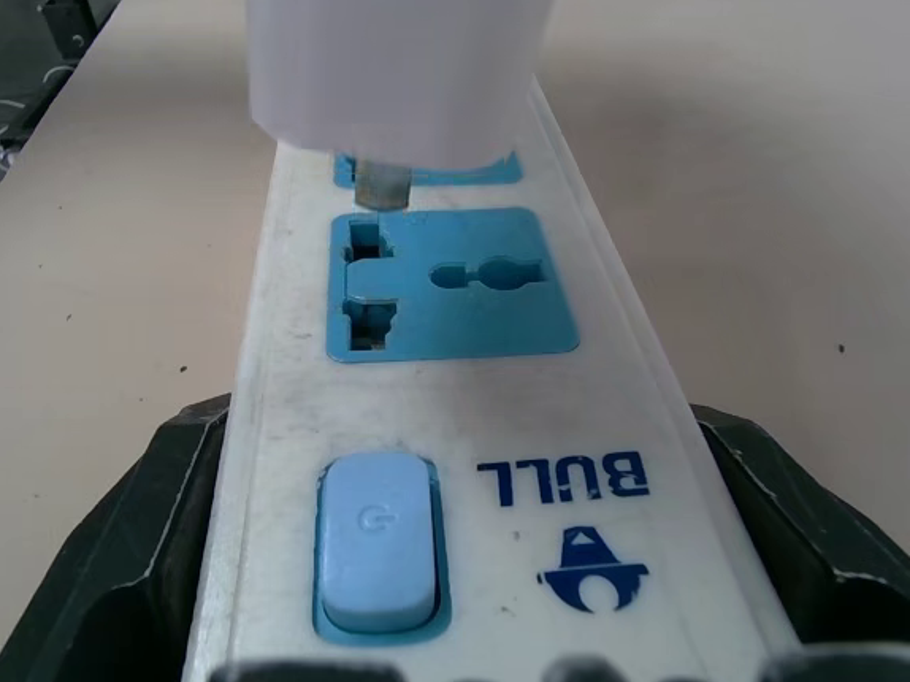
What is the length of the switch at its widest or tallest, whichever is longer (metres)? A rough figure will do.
0.02
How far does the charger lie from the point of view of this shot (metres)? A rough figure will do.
0.06
